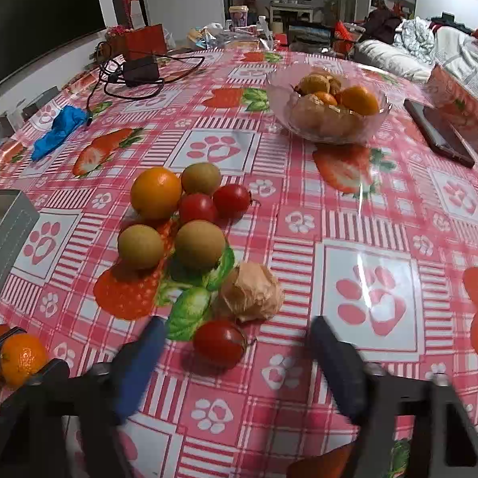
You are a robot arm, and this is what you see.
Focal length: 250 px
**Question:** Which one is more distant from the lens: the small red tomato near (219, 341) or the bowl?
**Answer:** The bowl

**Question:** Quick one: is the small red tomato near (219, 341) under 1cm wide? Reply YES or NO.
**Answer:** NO

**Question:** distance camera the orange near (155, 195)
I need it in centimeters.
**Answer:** 14.6cm

